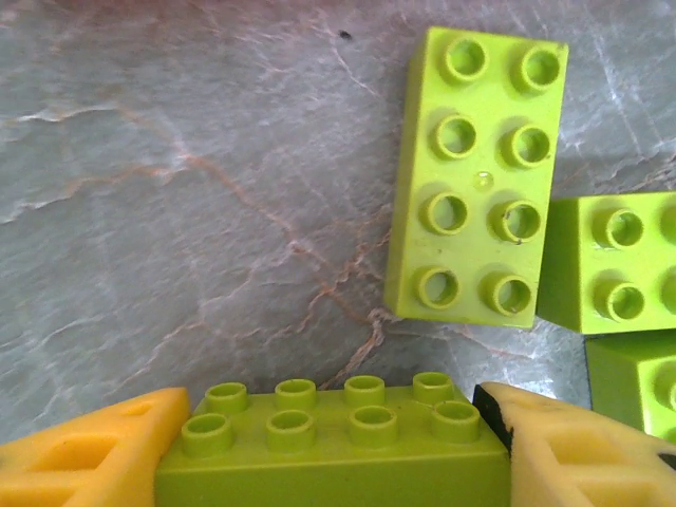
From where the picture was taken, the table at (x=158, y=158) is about 11 centimetres away.
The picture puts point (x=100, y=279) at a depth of 11 centimetres.
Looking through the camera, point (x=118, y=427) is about 7 centimetres away.
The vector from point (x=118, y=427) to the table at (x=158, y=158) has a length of 6 centimetres.
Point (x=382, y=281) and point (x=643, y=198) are 6 centimetres apart.
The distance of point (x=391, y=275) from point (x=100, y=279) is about 7 centimetres.
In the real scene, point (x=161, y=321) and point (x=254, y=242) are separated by 3 centimetres, point to point.
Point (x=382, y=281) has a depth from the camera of 11 centimetres.
